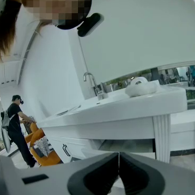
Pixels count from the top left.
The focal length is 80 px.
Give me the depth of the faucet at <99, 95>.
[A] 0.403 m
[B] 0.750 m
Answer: B
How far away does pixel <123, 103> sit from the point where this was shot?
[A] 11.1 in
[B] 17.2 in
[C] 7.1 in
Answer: C
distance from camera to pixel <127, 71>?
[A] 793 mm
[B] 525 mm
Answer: A
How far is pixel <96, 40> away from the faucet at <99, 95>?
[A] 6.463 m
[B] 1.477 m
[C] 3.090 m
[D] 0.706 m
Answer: D
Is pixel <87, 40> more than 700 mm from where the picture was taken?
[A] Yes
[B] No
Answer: A
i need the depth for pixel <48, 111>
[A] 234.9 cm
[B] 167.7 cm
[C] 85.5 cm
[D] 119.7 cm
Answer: B
